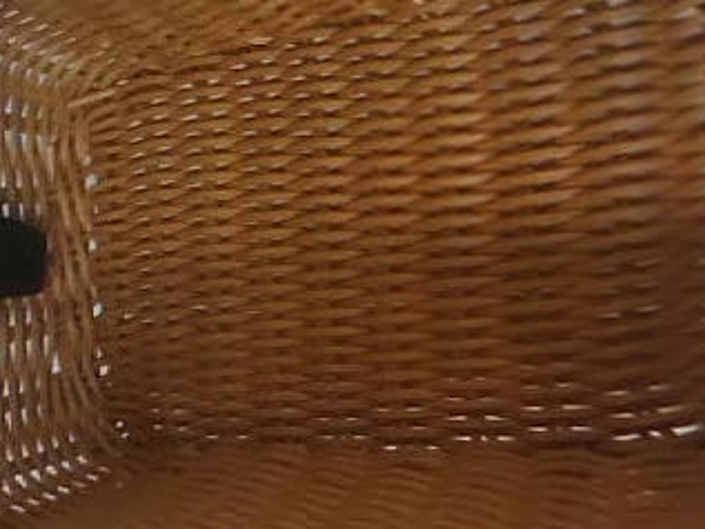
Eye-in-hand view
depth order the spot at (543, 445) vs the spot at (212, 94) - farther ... The spot at (212, 94)
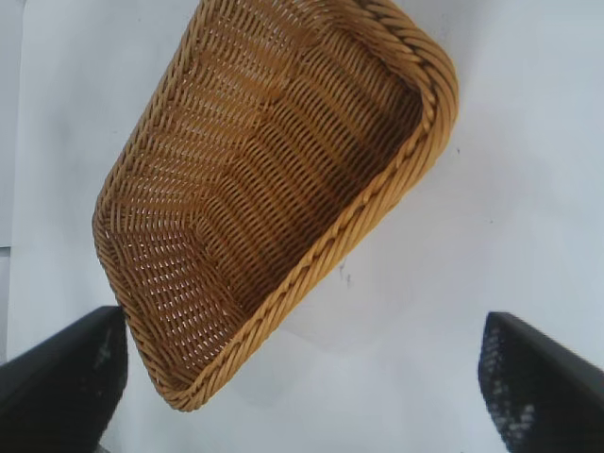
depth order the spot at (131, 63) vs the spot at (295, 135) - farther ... The spot at (131, 63)
